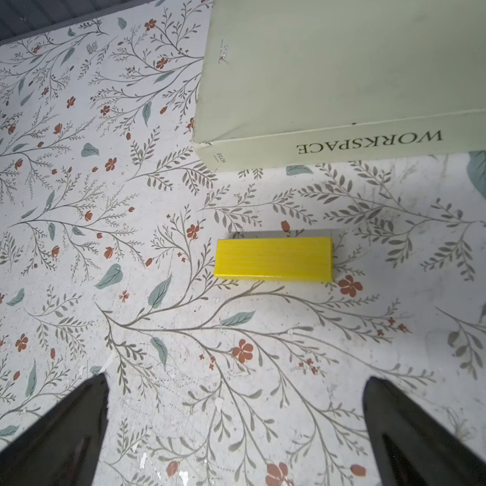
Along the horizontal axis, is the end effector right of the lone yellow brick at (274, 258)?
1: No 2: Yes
1: No
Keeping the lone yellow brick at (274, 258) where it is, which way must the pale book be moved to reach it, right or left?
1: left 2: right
1: left
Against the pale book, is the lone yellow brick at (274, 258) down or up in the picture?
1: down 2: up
1: down
